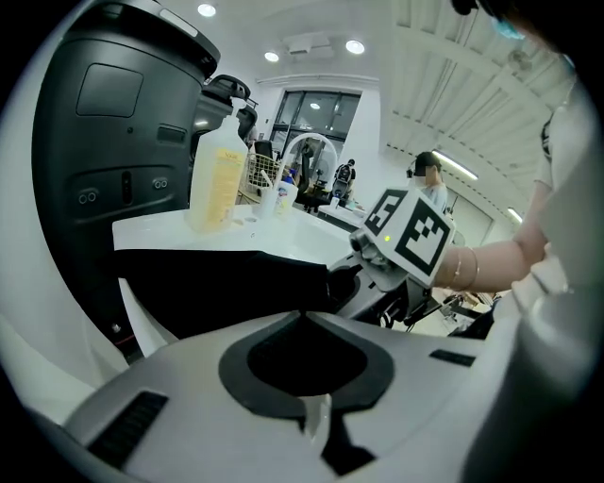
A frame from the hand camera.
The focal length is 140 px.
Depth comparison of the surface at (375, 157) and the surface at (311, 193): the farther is the surface at (375, 157).
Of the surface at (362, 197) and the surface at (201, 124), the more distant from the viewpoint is the surface at (362, 197).
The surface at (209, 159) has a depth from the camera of 23 centimetres.
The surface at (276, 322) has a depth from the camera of 8 centimetres.
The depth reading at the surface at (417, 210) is 10 centimetres.
